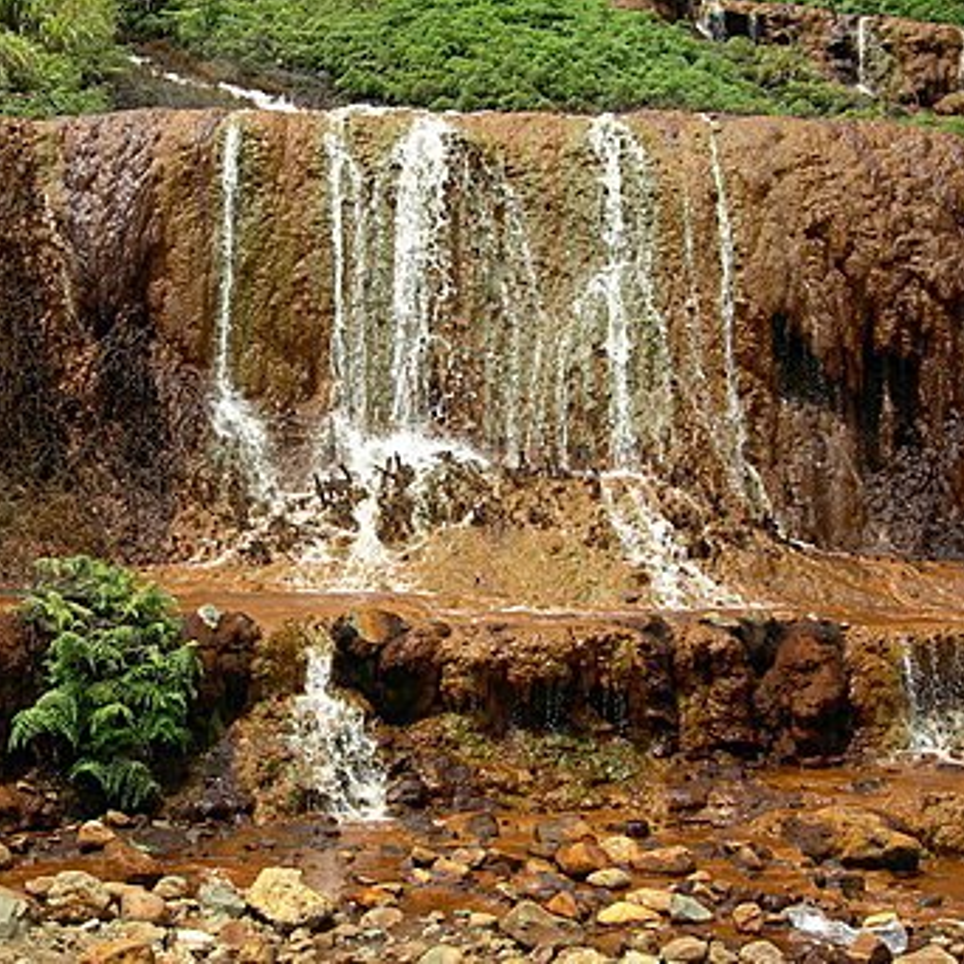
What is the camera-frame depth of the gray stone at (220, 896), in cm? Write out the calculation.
Edges: (196, 896), (242, 896)
Real span across the view ≈ 25.6 cm
Span in pixels = 242 − 196 = 46 px
Focal length ≈ 1550 px
Distance = focal length × real span ÷ span in pixels = 1550 × 25.6 ÷ 46 = 862.6 cm
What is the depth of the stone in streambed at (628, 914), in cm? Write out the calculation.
Edges: (595, 919), (660, 916)
Real span across the view ≈ 36.2 cm
Span in pixels = √((660 − 595)² + (919 − 916)²) = 65 px
Distance = focal length × real span ÷ span in pixels = 1550 × 36.2 ÷ 65 = 863.2 cm
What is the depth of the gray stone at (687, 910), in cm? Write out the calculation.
Edges: (666, 908), (713, 917)
Real span across the view ≈ 27.3 cm
Span in pixels = √((713 − 666)² + (917 − 908)²) = 48 px
Distance = focal length × real span ÷ span in pixels = 1550 × 27.3 ÷ 48 = 881.6 cm
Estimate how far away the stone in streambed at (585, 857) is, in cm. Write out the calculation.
Edges: (559, 870), (602, 849)
Real span across the view ≈ 29.0 cm
Span in pixels = √((602 − 559)² + (870 − 849)²) = 48 px
Distance = focal length × real span ÷ span in pixels = 1550 × 29.0 ÷ 48 = 936.5 cm
